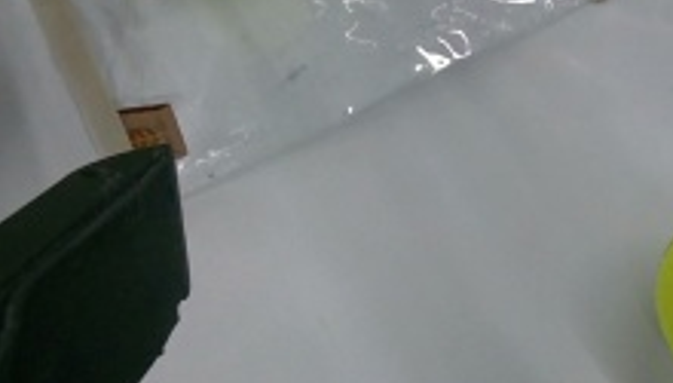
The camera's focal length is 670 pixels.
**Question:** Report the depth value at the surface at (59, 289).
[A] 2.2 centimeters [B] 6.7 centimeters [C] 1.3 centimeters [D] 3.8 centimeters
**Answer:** B

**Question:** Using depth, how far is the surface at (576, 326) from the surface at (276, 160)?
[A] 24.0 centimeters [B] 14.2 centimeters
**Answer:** B

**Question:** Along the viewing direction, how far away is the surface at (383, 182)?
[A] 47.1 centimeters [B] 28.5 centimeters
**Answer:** B

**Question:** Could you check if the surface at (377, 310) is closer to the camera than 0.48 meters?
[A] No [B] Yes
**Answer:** B

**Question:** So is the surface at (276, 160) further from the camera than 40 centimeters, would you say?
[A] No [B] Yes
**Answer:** A

